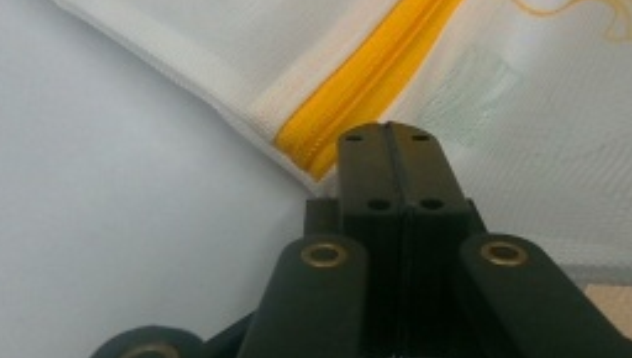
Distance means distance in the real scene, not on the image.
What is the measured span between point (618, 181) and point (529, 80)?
0.037 metres

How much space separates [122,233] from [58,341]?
0.023 m

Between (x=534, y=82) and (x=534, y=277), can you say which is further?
(x=534, y=82)

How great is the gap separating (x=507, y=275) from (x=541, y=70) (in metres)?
0.076

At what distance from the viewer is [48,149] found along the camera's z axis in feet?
0.409

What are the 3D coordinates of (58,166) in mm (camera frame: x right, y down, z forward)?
(-57, -3, 122)

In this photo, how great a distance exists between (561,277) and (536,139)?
48mm

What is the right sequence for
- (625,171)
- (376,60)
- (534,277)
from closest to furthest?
(534,277) < (625,171) < (376,60)

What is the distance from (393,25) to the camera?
0.416 ft

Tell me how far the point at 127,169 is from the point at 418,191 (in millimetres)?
69

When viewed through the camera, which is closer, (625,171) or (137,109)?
(625,171)

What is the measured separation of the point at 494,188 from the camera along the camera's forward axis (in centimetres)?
10.1

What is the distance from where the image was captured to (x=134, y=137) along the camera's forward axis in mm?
125

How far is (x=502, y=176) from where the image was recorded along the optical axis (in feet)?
0.335

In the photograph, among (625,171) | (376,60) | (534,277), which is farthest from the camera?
(376,60)

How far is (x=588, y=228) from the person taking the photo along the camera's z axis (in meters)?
0.095

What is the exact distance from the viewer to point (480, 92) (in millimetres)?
125

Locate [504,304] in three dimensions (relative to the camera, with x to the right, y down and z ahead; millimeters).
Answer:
(23, 15, 63)

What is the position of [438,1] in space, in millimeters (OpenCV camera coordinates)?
(31, -44, 132)

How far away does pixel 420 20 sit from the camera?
0.129 m

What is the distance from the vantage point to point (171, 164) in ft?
0.396

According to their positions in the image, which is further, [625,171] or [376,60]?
[376,60]

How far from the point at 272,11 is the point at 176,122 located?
37 mm
